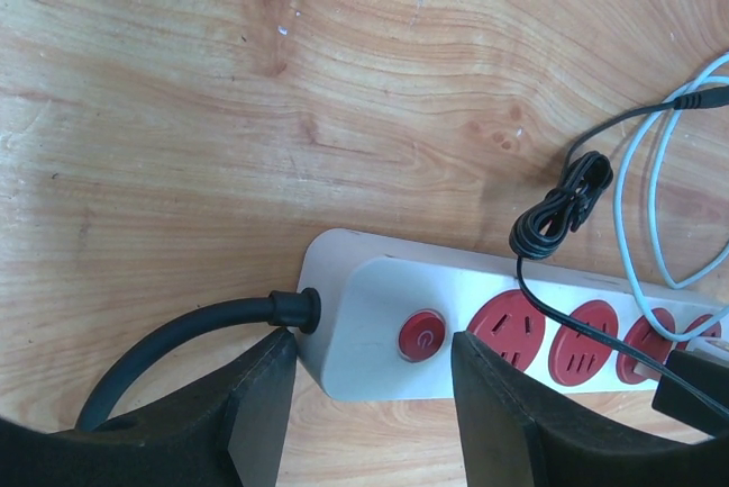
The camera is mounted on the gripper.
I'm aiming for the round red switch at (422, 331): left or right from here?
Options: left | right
right
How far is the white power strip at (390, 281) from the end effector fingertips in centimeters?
2.1cm
